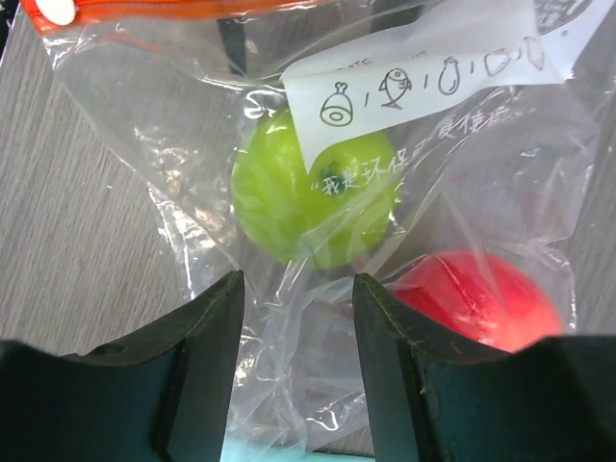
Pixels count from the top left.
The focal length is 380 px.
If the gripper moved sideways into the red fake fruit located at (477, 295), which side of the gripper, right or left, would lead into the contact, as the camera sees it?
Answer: right
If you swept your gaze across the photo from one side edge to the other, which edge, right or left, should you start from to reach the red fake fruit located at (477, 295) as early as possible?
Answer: right
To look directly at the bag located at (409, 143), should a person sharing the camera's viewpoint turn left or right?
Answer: right
